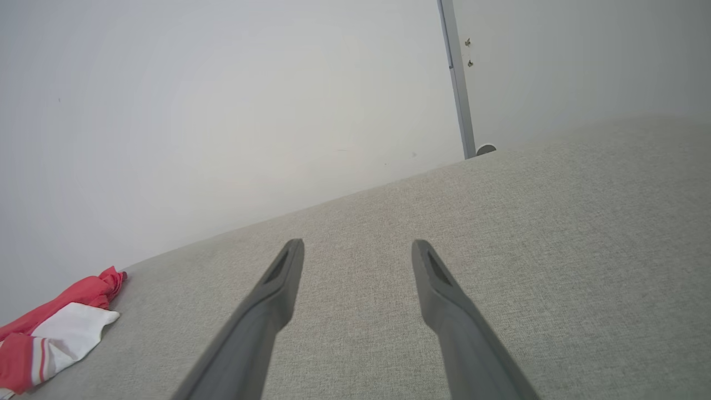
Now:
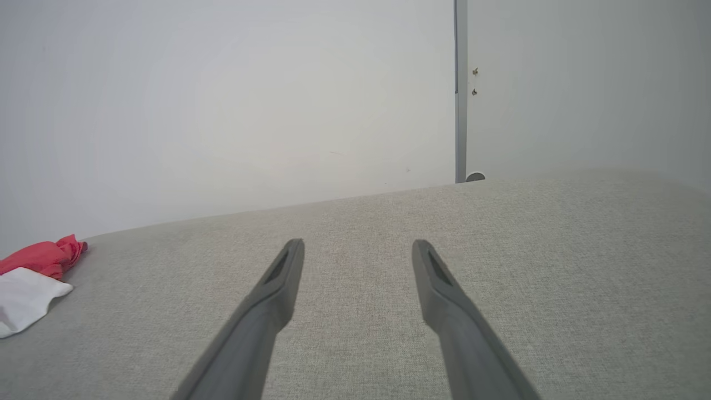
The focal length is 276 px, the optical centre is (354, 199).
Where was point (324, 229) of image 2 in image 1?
[338, 226]
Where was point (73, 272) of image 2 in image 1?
[118, 300]
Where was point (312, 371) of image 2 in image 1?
[339, 362]
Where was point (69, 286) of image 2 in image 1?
[116, 314]
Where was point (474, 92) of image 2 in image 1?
[470, 63]
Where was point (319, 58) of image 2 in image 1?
[308, 60]
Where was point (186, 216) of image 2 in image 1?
[212, 233]
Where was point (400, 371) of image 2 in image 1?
[420, 352]
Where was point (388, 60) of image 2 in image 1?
[377, 49]
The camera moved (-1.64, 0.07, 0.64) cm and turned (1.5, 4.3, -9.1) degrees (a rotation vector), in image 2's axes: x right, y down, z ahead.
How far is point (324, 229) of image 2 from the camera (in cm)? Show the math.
Same point in image 1: (338, 226)
Lens distortion: small
Corrected for the turn = (338, 226) rotated by (-1.5, -4.3, 9.1) degrees = (312, 229)
Parallax in x = 312 - 324 = -12 px
Pixels from centre = 312 - 354 = -42 px
Depth = (focal length · move right - pixels from centre · move ahead) / parallax = (276 · (-1.64) - (-42) · 0.64) / (-12) = (-452.64 - (-26.88)) / (-12) = -425.76 / (-12) = 35.5 cm
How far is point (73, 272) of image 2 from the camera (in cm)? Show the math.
Same point in image 1: (118, 300)
Lens distortion: too large to triangulate
Estimated depth ≈ 39.5 cm
